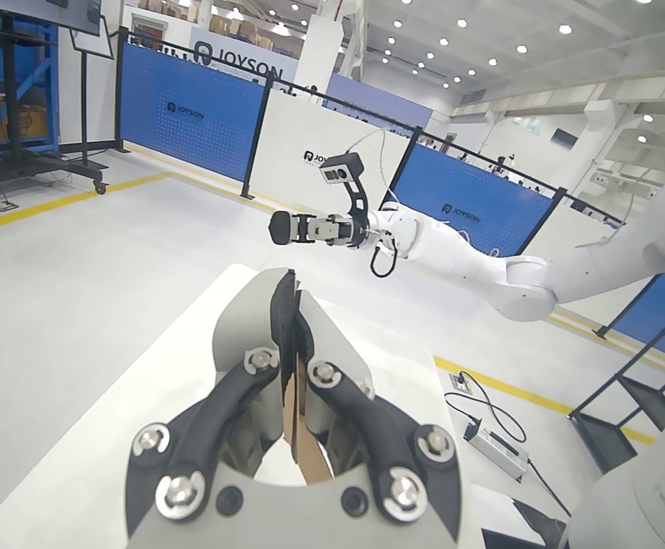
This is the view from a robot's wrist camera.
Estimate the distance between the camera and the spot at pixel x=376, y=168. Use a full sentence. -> From the viewpoint of this photo, the spot at pixel x=376, y=168 is 2.9 m away.
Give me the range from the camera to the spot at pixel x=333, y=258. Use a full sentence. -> The z-distance from the camera to the spot at pixel x=333, y=258 is 2.7 m.
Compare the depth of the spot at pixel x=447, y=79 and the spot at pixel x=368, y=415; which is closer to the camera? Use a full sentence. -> Comparing the spot at pixel x=447, y=79 with the spot at pixel x=368, y=415, the nearer to the camera is the spot at pixel x=368, y=415.
